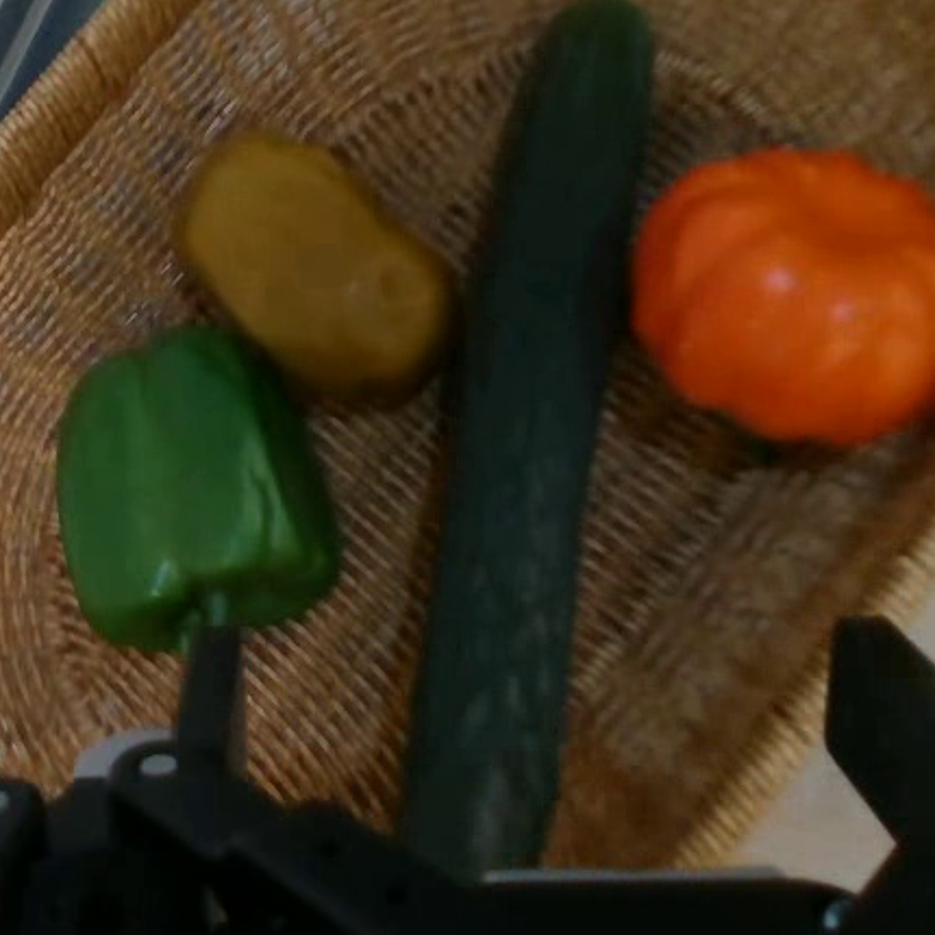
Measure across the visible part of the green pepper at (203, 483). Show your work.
True span ≈ 7.4 cm
Edges: (60, 531), (310, 448)
Apparent span = sqrt((310 - 60)^2 + (531 - 448)^2) = 263 px
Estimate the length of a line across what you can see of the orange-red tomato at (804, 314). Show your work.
True span ≈ 7.6 cm
Edges: (800, 441), (811, 150)
Apparent span = sqrt((811 - 800)^2 + (441 - 150)^2) = 291 px
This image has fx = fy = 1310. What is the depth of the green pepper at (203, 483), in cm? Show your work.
Depth = focal length * true span / apparent span = 1310 * 7.4 / 263 = 36.9 cm
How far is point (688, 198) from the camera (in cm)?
32.9
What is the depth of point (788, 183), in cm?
32.6
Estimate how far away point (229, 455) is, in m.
0.337
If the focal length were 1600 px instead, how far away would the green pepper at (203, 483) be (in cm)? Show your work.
Depth = focal length * true span / apparent span = 1600 * 7.4 / 263 = 45.0 cm
